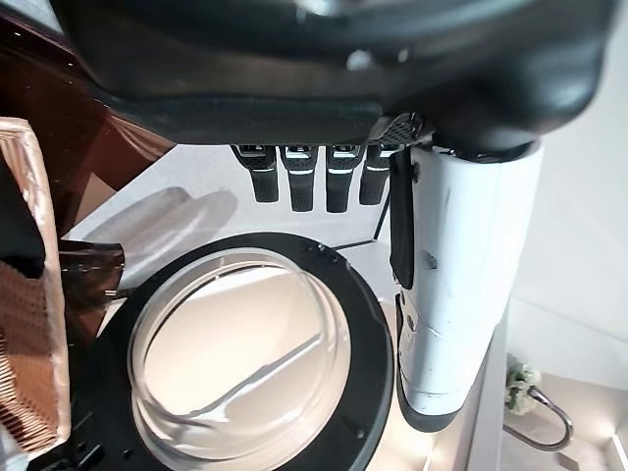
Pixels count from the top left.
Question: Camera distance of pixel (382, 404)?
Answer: Maybe 35.4 centimetres.

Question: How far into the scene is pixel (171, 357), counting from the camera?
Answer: 43.3 centimetres.

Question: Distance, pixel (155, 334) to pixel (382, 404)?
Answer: About 31.2 centimetres apart.

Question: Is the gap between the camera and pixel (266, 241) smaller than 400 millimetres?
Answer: Nope.

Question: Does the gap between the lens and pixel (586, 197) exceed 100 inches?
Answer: Nope.

